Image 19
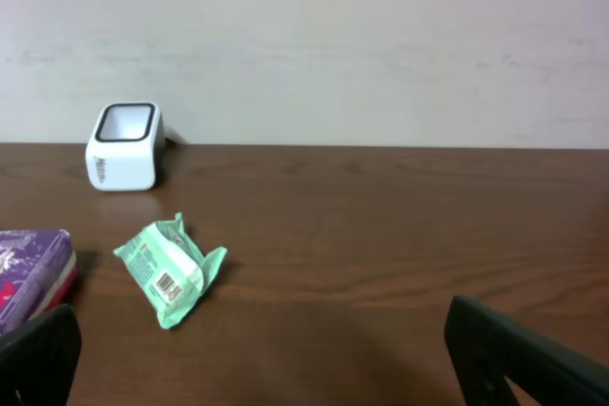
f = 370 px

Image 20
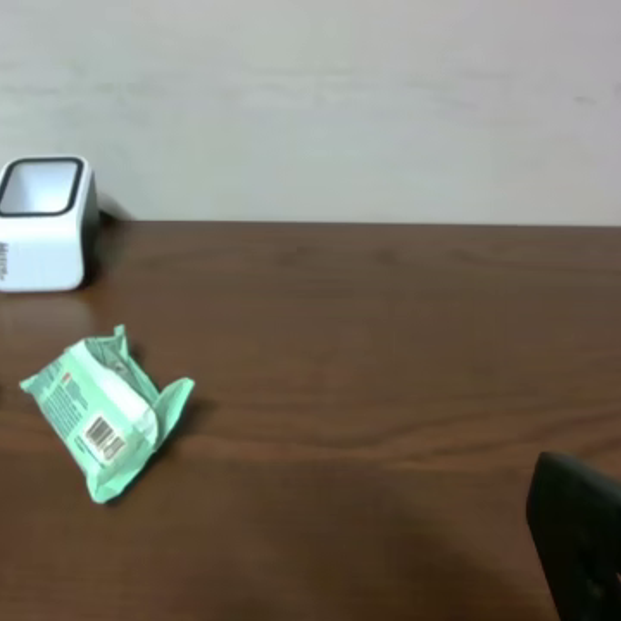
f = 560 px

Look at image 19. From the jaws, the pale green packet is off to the left as seen in the photo.
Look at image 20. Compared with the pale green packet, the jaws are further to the right in the image.
